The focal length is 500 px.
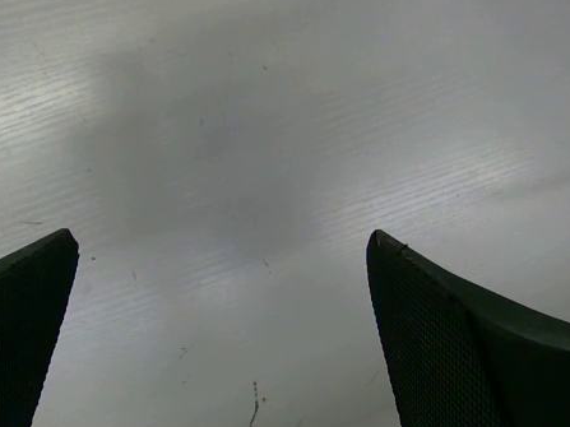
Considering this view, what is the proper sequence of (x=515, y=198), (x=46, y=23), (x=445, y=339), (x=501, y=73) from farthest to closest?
(x=515, y=198) > (x=501, y=73) > (x=46, y=23) > (x=445, y=339)

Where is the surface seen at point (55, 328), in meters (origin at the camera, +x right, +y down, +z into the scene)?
(-0.061, 0.031, 0.130)

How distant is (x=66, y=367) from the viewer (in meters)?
0.305

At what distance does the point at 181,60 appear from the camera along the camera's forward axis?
0.284m

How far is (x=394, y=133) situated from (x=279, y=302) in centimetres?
13.7

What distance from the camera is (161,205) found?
300mm

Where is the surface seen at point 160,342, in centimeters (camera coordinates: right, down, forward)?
(-8.0, 8.3, 32.1)

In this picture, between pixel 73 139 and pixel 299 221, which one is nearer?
pixel 73 139

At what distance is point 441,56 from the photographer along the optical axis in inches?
13.25

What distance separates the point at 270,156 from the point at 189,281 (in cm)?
9.4

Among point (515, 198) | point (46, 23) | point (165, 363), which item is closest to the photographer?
point (46, 23)

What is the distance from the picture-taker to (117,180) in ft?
0.945

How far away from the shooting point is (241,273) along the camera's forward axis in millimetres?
328

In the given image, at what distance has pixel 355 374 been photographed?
376mm

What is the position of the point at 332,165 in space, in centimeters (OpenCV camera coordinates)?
(3.0, -3.2, 32.9)

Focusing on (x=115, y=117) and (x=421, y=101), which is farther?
(x=421, y=101)

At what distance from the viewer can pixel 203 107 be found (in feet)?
0.965

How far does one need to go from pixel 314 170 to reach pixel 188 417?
186mm

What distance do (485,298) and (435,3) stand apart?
0.281 m

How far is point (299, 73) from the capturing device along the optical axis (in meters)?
0.308

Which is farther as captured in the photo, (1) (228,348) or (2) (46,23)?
(1) (228,348)

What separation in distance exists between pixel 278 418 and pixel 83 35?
285 millimetres

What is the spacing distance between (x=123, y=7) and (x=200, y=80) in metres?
0.060
